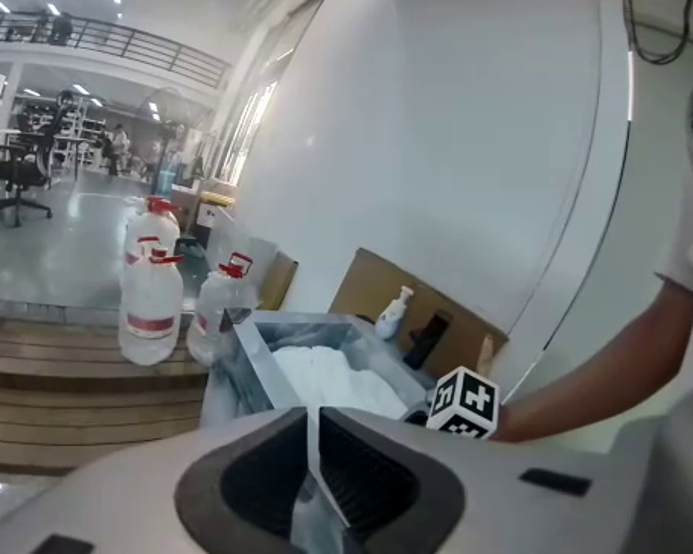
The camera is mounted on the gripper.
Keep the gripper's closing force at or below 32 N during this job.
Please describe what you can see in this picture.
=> Past the dark-edged gripper there is a grey basin holding something white, with a pump bottle behind it, a black-and-white patterned cube and a person's arm to the right, large clear jugs to the left, and an open office-like area in the background.
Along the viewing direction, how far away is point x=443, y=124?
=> approx. 0.78 metres
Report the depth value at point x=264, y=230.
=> approx. 1.59 metres
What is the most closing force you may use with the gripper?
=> I may use at most 32 N of closing force.
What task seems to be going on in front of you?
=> Someone seems to be using a hand-held gripper at a grey basin with something white in it, perhaps for a washing task.
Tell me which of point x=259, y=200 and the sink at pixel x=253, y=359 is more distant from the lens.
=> point x=259, y=200
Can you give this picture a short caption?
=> A gripper's view of a grey basin beside large clear jugs in a bright indoor workspace.
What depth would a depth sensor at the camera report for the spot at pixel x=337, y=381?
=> approx. 0.48 metres
